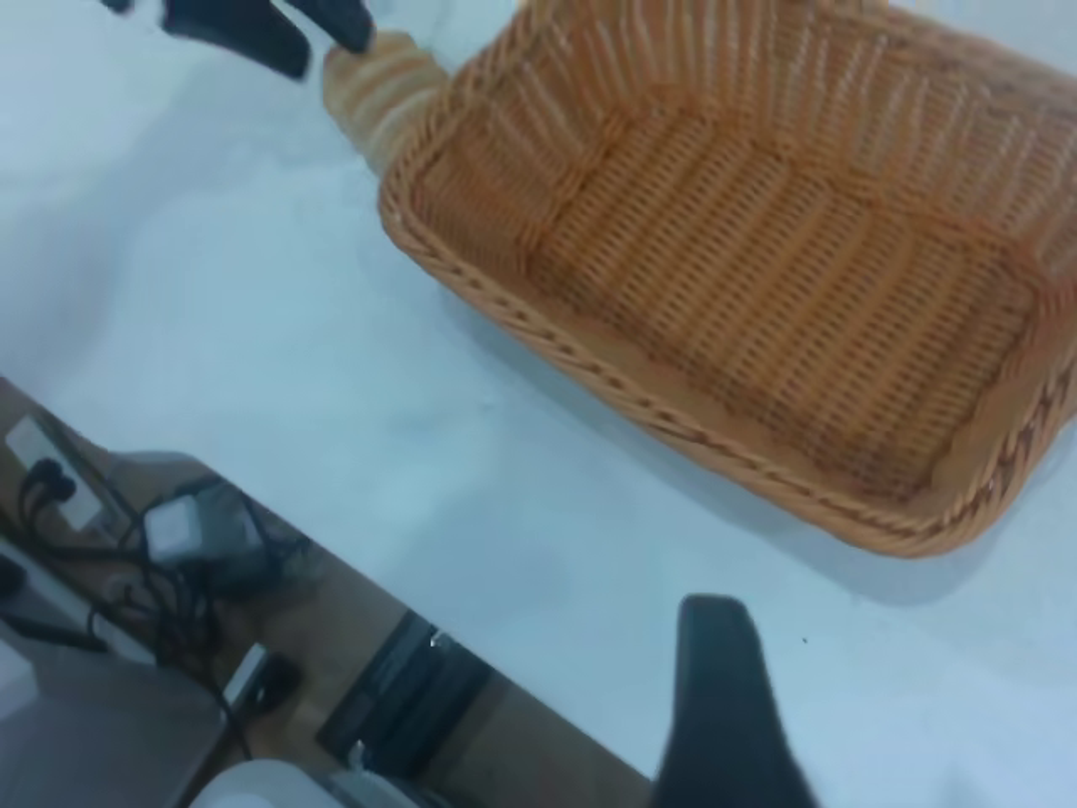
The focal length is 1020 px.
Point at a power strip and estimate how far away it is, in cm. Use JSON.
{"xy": [58, 475], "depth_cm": 166.2}
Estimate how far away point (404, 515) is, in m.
0.503
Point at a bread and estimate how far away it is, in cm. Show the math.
Pixel: (381, 74)
Endpoints: (343, 132), (410, 37)
Apparent size = √((410 - 343)² + (132 - 37)²) = 116 px
Physical size ≈ 6.3 cm
Depth = focal length × physical size / apparent size = 1020 × 6.3 / 116 = 55.4 cm
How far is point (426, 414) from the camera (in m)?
0.518
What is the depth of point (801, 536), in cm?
45.3
